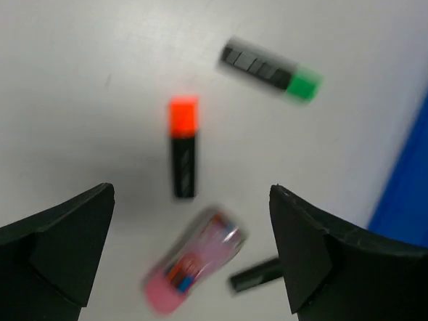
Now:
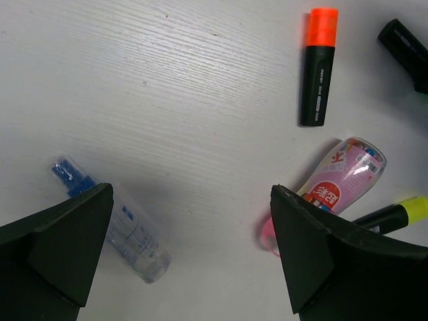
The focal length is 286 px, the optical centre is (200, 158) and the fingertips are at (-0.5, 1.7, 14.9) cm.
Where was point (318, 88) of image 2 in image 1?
[186, 166]
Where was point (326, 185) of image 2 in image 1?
[191, 256]
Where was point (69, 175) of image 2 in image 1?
out of view
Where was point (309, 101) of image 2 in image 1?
[180, 177]
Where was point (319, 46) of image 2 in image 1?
[182, 131]
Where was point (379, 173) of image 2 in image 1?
[240, 244]
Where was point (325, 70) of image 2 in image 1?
[190, 150]
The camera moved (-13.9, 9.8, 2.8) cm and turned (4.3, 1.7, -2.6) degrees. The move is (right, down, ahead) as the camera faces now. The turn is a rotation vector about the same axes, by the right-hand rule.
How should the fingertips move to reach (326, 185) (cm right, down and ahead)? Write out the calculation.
In image 1: (191, 256)
Lens distortion: small
Without the rotation = (191, 256) rotated by (-4.3, -1.7, 2.6) degrees = (177, 280)
Disparity in x = 177 − 326 = -149 px
Pixels from centre = 177 − 200 = -23 px
Depth = (focal length × move right − pixels from centre × move ahead) / disparity = (286 × (-13.9) − (-23) × 2.8) / (-149) = (-3975.4 − (-64.4)) / (-149) = -3911 / (-149) = 26.2 cm
Right of the camera = (x − centre x) × depth / focal length = (326 − 200) × 26.2 / 286 = 11.5 cm
Down from the camera = (y − centre y) × depth / focal length = (185 − 158) × 26.2 / 286 = 2.5 cm
Offset = (right, down, depth) − fingertips = (11.5, 2.5, 26.2) − (-0.5, 1.7, 14.9) = (12.0, 0.8, 11.3) cm
Would closing now pinch that exact spot? no
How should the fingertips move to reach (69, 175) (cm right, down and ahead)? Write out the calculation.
In image 1: out of view, so can't triangulate
Depth ≈ 22.4 cm
Right of the camera = (x − centre x) × depth / focal length = (69 − 200) × 22.4 / 286 = -10.3 cm
Down from the camera = (y − centre y) × depth / focal length = (175 − 158) × 22.4 / 286 = 1.3 cm
Offset = (right, down, depth) − fingertips = (-10.3, 1.3, 22.4) − (-0.5, 1.7, 14.9) = (-9.8, -0.4, 7.5) cm
Would closing now pinch that exact spot? no
